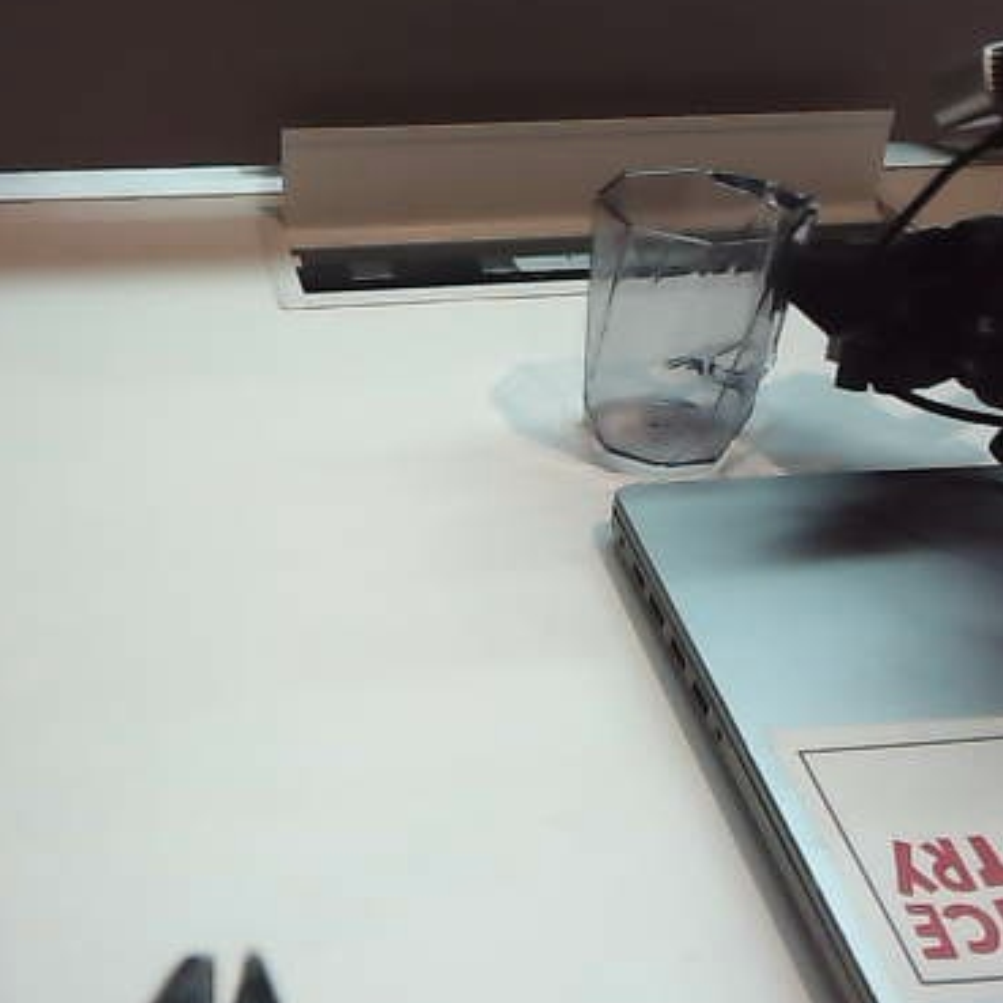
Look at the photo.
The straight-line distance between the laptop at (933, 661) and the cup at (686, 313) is 15.5 cm.
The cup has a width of 7.6 cm.
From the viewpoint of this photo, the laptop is 39.6 cm away.
